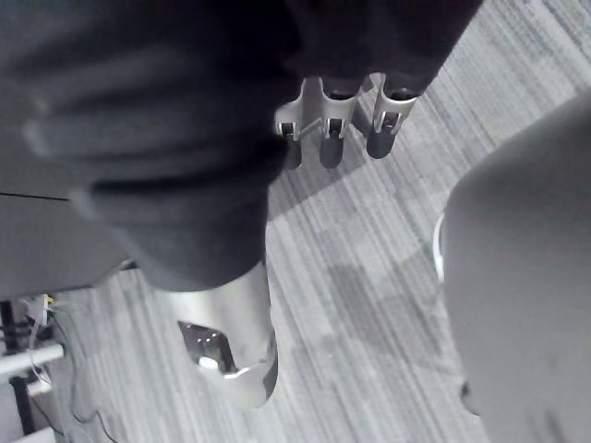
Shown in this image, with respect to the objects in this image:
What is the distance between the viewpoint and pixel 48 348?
113.6 centimetres

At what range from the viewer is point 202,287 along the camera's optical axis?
6.3 cm

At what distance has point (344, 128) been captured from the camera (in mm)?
140

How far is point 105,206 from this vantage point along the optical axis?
0.166 ft

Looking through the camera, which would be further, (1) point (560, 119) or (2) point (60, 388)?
(2) point (60, 388)

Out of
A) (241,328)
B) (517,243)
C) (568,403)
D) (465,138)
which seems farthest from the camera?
(465,138)

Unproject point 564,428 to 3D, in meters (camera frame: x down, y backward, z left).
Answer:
(0.078, -0.104, -0.109)

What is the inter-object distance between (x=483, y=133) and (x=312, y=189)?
378 mm

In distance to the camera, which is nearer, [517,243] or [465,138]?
[517,243]

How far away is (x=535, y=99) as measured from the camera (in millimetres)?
524

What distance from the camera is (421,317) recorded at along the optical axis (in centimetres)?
57.7

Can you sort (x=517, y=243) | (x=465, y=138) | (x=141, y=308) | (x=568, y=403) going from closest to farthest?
(x=568, y=403), (x=517, y=243), (x=465, y=138), (x=141, y=308)

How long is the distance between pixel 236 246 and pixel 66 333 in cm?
148.6

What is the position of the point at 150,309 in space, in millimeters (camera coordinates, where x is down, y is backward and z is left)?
(266, -939, 468)

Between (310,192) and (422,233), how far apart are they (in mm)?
283

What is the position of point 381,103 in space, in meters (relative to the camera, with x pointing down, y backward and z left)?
(-0.053, -0.115, -0.039)

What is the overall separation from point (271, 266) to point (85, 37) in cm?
72.2

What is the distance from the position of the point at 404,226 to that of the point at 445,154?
17.2 centimetres

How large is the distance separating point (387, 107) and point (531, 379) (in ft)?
0.439

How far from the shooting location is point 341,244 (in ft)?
2.191

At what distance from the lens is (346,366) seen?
63.0 cm

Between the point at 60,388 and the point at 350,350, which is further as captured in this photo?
the point at 60,388

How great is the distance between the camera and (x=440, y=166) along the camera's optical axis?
0.588 metres
